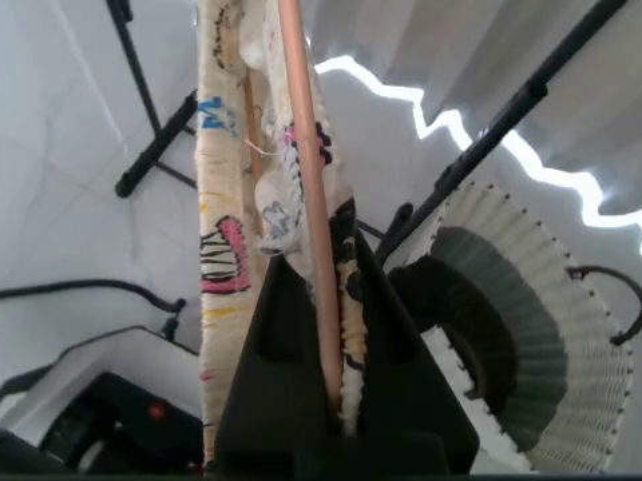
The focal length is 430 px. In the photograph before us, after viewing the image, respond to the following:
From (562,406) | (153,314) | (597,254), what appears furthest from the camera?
(597,254)

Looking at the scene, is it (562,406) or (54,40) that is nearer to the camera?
(562,406)

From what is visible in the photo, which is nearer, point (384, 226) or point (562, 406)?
point (562, 406)

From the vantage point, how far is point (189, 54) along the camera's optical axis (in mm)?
1328

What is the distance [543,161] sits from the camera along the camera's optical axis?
131.7cm

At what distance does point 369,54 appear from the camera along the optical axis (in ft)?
4.242

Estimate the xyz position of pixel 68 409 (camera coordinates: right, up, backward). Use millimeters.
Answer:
(-487, -328, -791)

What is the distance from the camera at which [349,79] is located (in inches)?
53.71

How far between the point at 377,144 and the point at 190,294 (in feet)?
2.286

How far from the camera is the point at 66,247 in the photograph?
1095mm

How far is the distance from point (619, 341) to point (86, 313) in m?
1.144

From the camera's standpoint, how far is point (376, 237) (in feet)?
4.051

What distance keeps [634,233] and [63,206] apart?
1662 mm

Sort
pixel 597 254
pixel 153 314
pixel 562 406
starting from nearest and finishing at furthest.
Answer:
pixel 562 406 → pixel 153 314 → pixel 597 254

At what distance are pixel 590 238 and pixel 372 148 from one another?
69.2 centimetres

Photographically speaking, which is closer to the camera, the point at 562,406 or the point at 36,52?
the point at 562,406

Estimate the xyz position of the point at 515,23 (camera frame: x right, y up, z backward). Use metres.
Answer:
(0.429, 0.482, -0.991)

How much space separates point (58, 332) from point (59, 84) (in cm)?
74.2

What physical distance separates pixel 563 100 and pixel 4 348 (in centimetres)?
152.9

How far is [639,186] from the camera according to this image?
1.257m

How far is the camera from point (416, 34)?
1.155 meters

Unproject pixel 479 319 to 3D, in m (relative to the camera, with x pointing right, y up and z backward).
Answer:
(0.387, -0.195, -1.097)

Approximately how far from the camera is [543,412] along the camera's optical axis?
0.878 metres
